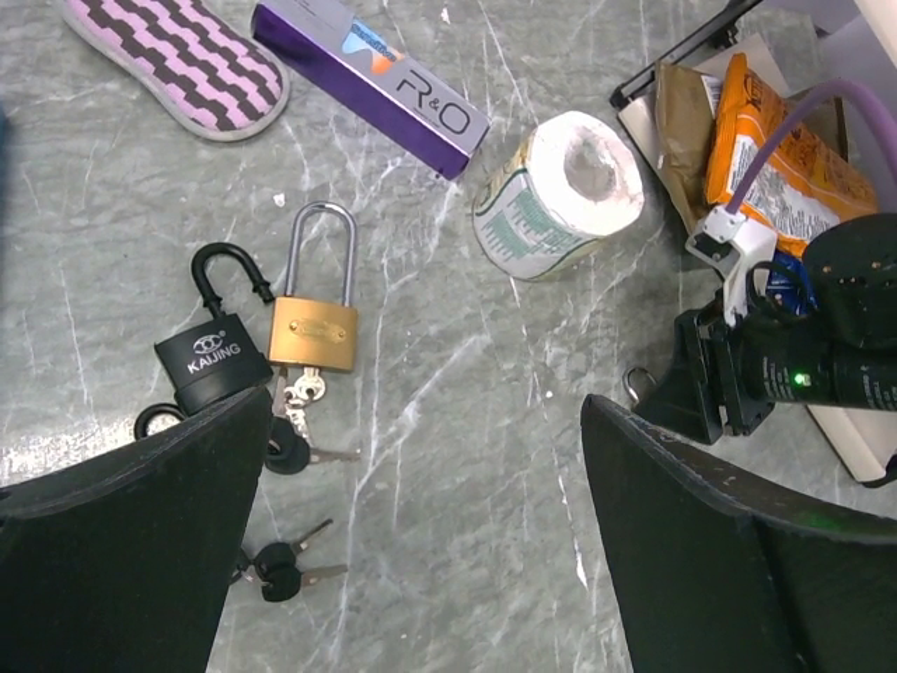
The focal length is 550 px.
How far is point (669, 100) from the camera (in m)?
0.52
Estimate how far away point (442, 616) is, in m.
0.38
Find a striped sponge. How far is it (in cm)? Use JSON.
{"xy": [184, 63], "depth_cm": 37.3}
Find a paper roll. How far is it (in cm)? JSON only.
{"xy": [561, 196], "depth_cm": 38.2}
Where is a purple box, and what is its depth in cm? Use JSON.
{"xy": [372, 84], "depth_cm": 40.7}
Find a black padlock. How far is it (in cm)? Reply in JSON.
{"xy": [212, 362], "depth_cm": 33.0}
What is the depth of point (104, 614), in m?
0.08
